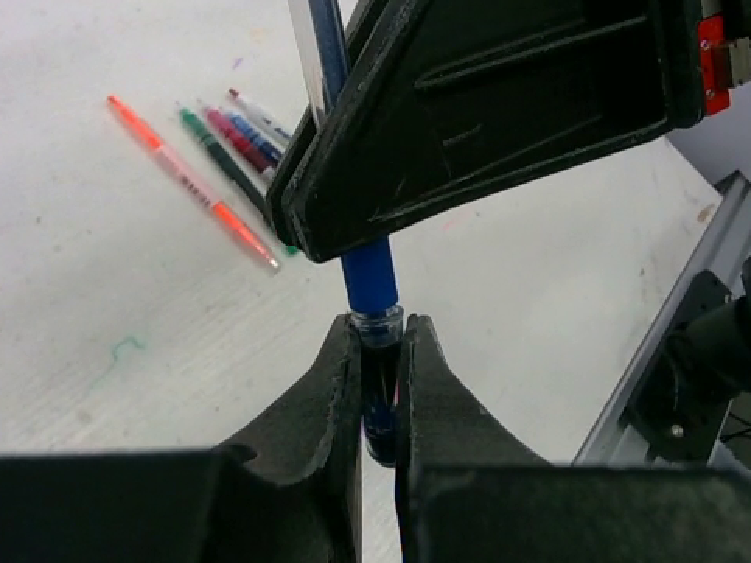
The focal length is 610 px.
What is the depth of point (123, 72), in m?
0.38
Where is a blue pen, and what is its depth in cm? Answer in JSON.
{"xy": [263, 146], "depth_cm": 39.2}
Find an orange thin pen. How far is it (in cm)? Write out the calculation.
Position in the image: (167, 157)
Opposite edges: (107, 97), (275, 268)
Apparent span = √((275 − 107)² + (268 − 97)²) = 240 px
Real span ≈ 14.5 cm
Distance from the camera = focal length × real span ÷ apparent span = 610 × 14.5 ÷ 240 = 36.9 cm
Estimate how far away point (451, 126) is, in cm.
11.5
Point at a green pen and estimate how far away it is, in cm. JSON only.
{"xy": [226, 162], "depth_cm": 37.5}
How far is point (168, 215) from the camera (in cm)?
34.5
